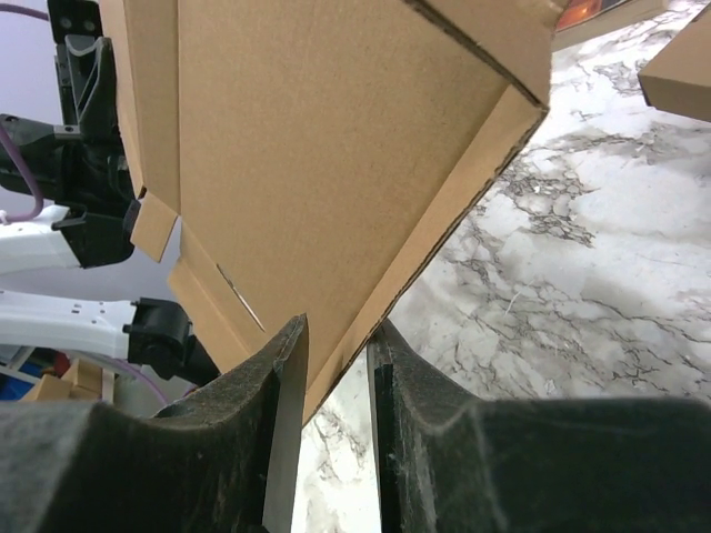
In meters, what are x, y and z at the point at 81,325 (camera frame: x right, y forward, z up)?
(-0.337, 0.529, -0.070)

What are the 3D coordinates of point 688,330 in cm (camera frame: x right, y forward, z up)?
(20.4, 26.7, -3.8)

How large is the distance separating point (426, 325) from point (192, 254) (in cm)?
22.9

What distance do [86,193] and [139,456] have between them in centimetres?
48.2

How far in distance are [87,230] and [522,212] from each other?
43.6 cm

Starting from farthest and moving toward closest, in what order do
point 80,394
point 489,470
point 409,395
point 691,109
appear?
point 80,394
point 691,109
point 409,395
point 489,470

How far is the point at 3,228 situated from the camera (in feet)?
1.476

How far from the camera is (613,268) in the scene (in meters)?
0.320

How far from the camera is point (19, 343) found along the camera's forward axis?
0.520 metres

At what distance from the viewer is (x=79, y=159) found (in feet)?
1.362

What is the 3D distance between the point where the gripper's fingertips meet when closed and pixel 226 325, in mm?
153

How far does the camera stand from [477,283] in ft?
1.323

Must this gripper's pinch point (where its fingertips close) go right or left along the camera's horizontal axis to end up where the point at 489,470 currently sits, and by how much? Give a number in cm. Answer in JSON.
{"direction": "right", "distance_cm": 1.7}

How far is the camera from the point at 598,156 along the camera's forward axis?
15.03 inches

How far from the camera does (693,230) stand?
0.295 m

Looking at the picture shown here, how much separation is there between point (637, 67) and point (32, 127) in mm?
563

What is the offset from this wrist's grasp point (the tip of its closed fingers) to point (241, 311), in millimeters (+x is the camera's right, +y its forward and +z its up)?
(-61, 106, -7)

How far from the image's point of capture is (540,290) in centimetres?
35.4

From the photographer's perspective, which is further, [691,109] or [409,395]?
[691,109]

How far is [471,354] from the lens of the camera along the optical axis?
36.7 cm

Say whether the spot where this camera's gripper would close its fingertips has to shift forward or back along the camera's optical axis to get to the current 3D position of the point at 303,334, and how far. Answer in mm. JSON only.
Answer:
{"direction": "back", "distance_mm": 19}

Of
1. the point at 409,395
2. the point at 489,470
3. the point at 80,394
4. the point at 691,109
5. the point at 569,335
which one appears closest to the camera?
the point at 489,470

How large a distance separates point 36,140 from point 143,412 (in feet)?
1.769

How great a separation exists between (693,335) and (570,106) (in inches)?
10.63

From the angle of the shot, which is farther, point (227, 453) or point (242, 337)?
point (242, 337)

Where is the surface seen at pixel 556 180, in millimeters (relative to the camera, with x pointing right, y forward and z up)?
(183, 401, 81)

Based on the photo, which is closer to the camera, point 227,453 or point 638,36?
point 227,453
